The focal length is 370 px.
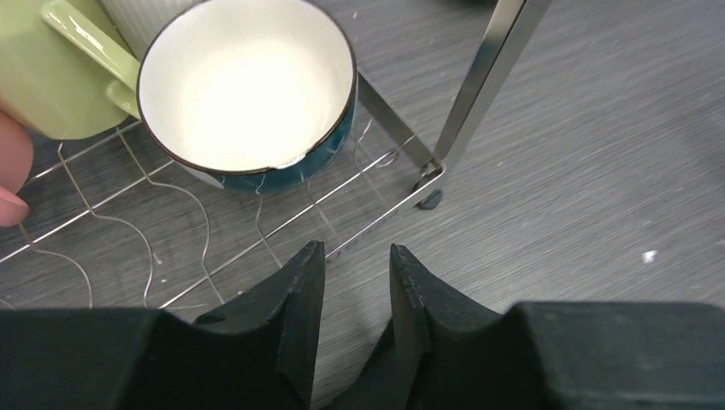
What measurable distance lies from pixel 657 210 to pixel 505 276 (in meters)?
0.14

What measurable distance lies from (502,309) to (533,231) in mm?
66

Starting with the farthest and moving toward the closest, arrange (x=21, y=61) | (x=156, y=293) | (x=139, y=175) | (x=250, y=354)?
(x=139, y=175) → (x=156, y=293) → (x=21, y=61) → (x=250, y=354)

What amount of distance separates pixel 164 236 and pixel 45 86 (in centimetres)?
11.6

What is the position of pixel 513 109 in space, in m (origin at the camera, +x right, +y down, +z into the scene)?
(0.130, -0.084, 0.317)

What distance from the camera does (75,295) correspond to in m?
0.26

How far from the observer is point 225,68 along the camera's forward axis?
0.658 feet

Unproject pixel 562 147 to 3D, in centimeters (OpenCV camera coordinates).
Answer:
(16.7, -5.0, 30.6)

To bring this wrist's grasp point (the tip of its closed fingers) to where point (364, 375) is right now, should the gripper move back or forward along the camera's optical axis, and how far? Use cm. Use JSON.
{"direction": "forward", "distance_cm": 5.6}

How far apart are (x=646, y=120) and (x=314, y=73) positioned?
0.30 meters

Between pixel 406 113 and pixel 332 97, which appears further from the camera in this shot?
pixel 406 113

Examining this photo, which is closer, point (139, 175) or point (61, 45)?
point (61, 45)

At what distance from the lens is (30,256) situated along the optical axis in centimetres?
26.2

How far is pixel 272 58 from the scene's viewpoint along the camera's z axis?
20.2 cm

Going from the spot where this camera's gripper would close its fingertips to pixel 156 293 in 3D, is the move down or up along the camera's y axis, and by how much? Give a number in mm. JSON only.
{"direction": "down", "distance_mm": 43}

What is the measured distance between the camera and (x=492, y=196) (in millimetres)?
289

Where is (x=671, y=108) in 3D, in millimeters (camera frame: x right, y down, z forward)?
(273, -87, 322)

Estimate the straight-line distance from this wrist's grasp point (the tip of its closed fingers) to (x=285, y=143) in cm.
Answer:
7.2

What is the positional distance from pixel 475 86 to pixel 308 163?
8.3 centimetres

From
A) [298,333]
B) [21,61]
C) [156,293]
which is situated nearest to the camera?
[298,333]

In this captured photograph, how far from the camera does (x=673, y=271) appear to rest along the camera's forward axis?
0.27 meters

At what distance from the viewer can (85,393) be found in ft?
0.10

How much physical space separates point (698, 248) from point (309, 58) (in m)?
0.32

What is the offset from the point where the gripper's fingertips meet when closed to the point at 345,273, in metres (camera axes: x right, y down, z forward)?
(-0.009, 0.030, 0.117)

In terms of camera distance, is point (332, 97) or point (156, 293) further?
point (156, 293)

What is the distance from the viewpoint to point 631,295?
26.7 centimetres

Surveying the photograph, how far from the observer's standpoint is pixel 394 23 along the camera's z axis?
343 millimetres
